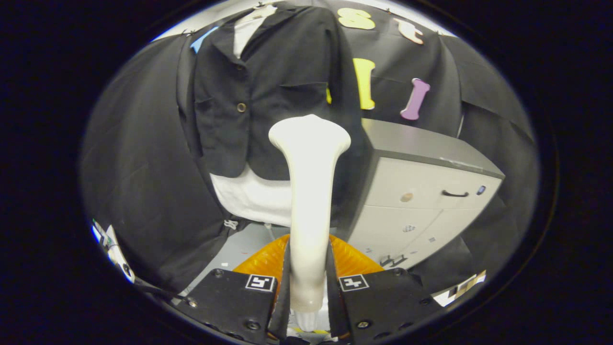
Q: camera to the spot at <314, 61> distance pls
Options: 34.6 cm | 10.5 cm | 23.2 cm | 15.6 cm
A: 23.2 cm
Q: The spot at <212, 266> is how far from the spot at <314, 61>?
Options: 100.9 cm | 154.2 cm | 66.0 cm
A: 154.2 cm
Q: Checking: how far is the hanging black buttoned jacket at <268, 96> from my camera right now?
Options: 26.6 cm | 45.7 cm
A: 26.6 cm
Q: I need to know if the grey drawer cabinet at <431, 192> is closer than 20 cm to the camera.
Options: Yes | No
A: No
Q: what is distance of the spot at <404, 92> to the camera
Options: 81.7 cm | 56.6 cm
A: 56.6 cm
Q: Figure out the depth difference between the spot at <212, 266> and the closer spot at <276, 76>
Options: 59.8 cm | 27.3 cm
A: 59.8 cm
